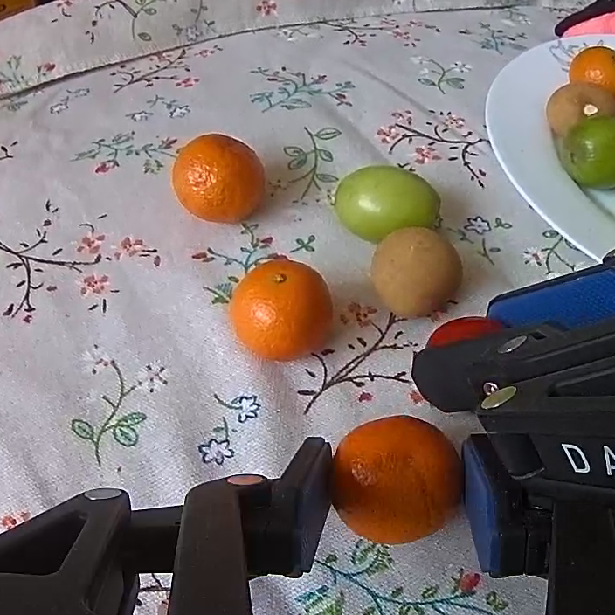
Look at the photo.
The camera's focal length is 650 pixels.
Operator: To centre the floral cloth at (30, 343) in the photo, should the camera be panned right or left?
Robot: left
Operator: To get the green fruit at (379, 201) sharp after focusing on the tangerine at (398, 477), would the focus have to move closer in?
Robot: no
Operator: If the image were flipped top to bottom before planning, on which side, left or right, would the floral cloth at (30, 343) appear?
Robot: left
